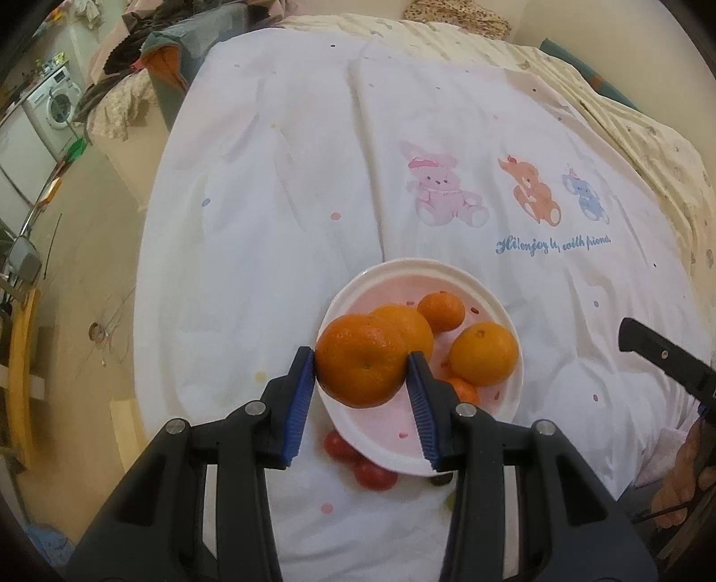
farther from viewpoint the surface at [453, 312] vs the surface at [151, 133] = the surface at [151, 133]
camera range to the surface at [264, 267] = 25 centimetres
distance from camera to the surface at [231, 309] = 22 centimetres
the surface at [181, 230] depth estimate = 24 centimetres
